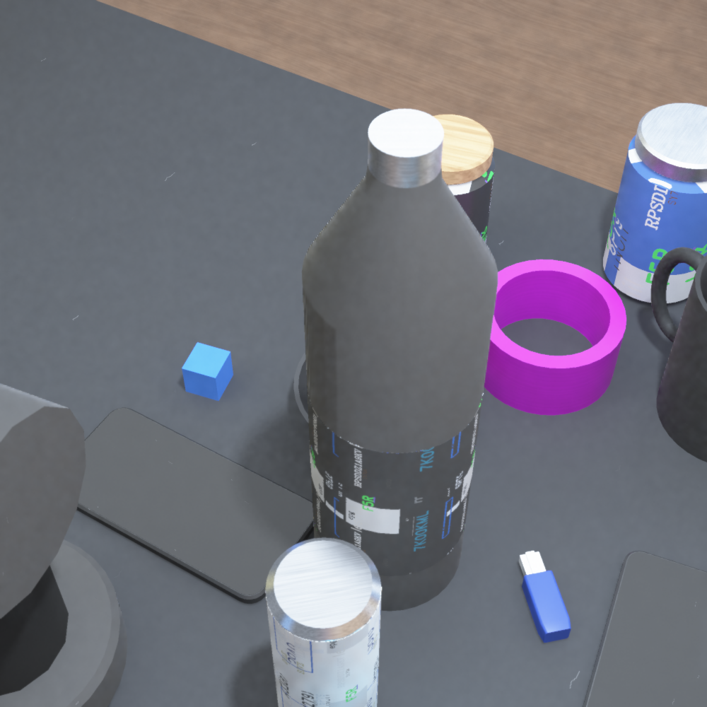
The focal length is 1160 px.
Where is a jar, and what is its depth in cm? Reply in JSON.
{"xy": [660, 201], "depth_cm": 75.2}
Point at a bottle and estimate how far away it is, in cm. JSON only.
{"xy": [397, 362], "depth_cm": 49.9}
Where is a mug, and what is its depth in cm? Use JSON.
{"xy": [685, 355], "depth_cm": 70.2}
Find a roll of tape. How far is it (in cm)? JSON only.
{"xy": [569, 307], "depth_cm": 79.9}
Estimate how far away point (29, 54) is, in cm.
102.1
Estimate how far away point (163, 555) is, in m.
0.684
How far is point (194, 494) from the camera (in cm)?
71.0
